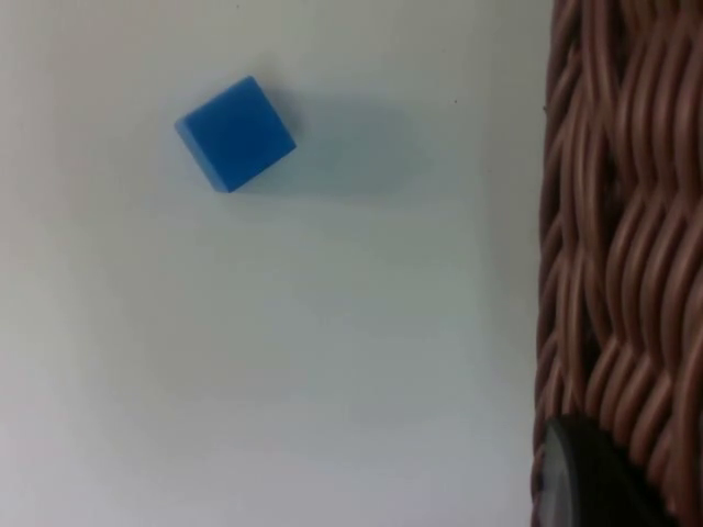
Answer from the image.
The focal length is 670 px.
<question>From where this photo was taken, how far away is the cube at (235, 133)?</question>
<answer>24 cm</answer>
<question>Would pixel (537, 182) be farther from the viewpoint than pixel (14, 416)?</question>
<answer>Yes</answer>
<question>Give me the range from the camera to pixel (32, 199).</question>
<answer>24 cm</answer>
